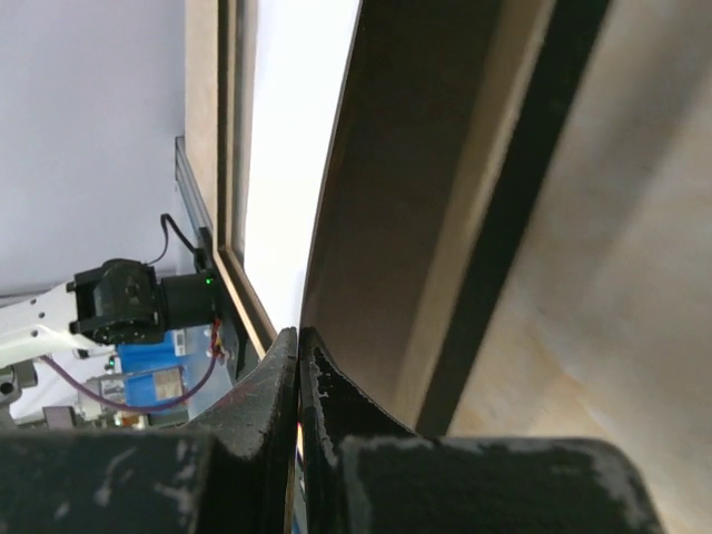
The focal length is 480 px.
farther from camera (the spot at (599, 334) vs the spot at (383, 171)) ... spot at (383, 171)
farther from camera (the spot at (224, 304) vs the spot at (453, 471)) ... spot at (224, 304)
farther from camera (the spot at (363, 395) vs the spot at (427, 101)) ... spot at (427, 101)
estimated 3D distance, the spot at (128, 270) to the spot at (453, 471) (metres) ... 0.518
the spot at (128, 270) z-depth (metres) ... 0.488
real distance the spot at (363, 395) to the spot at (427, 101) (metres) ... 0.111
